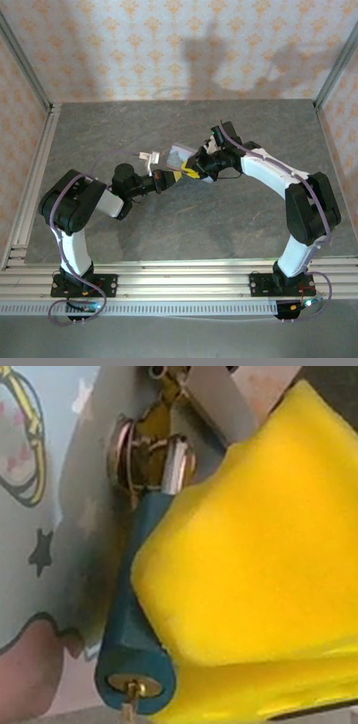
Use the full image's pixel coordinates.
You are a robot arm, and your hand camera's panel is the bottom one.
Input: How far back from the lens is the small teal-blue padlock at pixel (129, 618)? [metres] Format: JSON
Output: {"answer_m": 0.094}
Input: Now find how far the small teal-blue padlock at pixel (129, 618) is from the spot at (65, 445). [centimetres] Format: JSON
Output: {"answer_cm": 2.4}
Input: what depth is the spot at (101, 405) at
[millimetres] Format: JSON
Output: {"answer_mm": 104}
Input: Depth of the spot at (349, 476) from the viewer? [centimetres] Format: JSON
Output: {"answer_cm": 8.9}
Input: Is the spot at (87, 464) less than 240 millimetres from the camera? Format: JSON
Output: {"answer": true}
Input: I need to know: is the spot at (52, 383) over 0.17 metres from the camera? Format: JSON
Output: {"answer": false}
